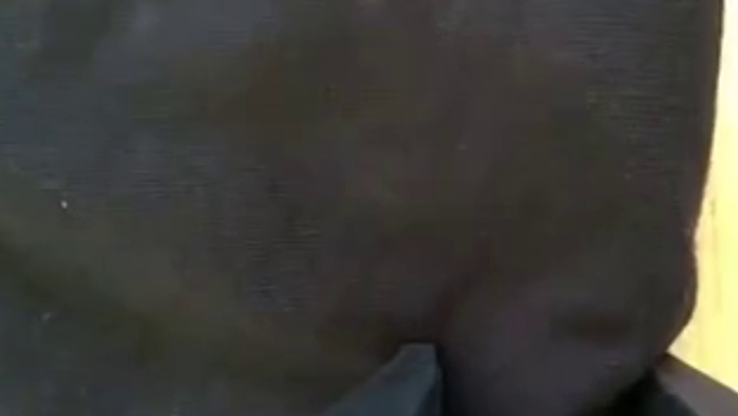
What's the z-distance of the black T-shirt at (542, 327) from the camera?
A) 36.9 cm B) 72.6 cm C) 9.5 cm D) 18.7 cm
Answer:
C)
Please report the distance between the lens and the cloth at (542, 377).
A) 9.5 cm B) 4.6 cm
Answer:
A)
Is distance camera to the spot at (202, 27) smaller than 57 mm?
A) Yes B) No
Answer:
B)
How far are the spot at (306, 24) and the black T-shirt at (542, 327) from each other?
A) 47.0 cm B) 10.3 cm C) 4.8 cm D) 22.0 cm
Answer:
C)
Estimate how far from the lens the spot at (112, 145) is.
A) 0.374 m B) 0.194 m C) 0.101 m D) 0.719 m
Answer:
C)
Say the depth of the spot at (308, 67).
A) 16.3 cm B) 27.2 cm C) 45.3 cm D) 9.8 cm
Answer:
D)
